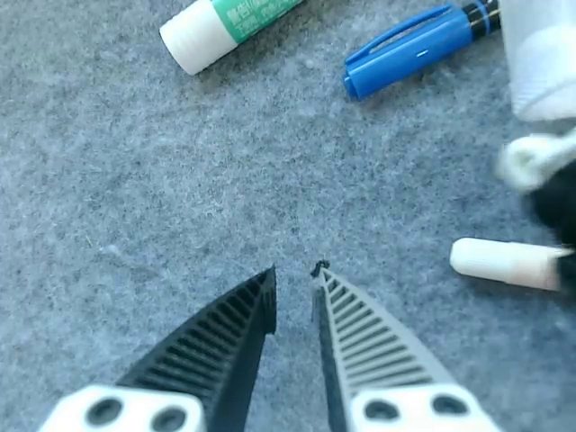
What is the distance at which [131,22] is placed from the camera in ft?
0.609

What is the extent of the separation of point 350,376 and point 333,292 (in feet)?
0.102

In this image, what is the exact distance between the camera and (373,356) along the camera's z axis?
3.35 inches

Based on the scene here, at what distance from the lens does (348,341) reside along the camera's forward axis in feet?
0.294

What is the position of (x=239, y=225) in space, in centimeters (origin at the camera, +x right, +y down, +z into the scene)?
(-2.0, 0.5, 16.5)

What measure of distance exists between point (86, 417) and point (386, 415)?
2.07 inches

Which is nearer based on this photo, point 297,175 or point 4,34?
point 297,175

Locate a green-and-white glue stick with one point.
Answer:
(229, 27)

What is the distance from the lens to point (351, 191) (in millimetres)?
157

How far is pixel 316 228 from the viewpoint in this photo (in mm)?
157

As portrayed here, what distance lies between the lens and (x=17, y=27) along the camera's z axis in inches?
7.91

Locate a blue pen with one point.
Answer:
[419,44]

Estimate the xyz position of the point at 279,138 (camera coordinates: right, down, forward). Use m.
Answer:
(-0.004, -0.030, 0.165)

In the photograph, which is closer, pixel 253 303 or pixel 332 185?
pixel 253 303

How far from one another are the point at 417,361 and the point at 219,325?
0.156ft

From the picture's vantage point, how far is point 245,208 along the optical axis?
0.542ft

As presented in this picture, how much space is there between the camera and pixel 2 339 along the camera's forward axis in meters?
0.186

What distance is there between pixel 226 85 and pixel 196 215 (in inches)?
2.23

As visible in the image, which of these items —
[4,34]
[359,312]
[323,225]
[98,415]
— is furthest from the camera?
[4,34]
